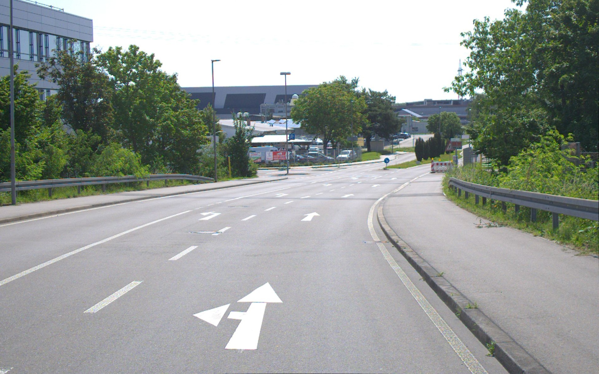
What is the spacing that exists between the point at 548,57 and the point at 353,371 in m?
31.7

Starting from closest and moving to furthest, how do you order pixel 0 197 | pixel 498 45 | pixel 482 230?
pixel 482 230 → pixel 0 197 → pixel 498 45

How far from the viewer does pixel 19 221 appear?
26.3m

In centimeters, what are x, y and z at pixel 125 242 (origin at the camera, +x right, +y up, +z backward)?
(-318, -108, -1976)

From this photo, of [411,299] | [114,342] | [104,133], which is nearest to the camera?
[114,342]

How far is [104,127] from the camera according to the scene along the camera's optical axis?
55.1m

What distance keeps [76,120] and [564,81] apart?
2821 cm

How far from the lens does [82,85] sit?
54.8m

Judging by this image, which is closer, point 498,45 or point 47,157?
point 498,45

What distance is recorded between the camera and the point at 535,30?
3732 centimetres

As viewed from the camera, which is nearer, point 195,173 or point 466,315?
point 466,315

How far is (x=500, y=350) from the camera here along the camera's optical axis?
8392mm

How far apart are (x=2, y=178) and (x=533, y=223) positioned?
2408cm

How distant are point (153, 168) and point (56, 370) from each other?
4691 centimetres

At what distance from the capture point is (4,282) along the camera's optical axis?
522 inches

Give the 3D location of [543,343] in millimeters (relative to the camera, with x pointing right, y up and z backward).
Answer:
(1927, -1253, -8372)

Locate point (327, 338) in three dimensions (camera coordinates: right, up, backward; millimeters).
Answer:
(263, -1338, -9266)

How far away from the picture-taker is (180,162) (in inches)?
2858

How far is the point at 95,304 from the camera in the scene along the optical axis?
1140cm

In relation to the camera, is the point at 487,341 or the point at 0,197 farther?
the point at 0,197

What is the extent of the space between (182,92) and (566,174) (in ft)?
159

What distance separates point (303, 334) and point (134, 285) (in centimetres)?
412

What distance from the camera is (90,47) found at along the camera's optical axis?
54.4m
